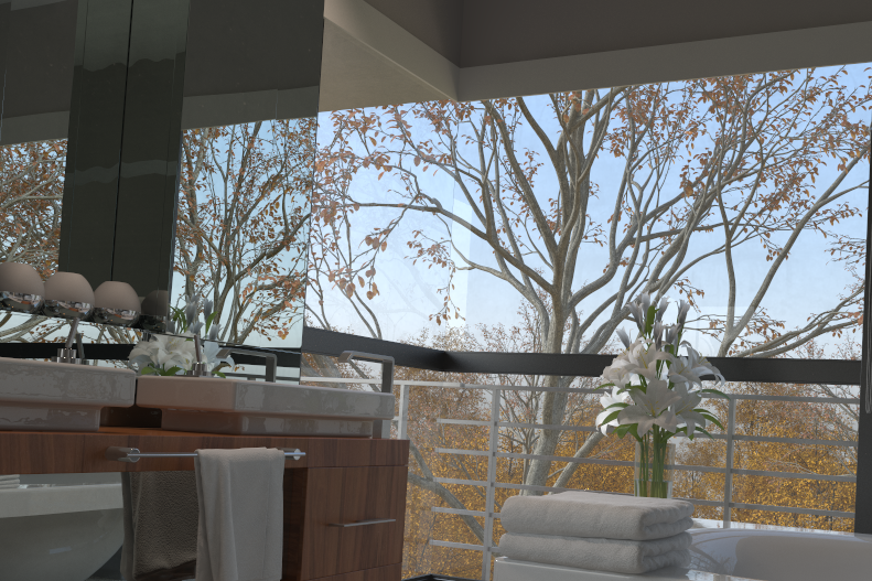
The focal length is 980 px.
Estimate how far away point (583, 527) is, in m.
1.976
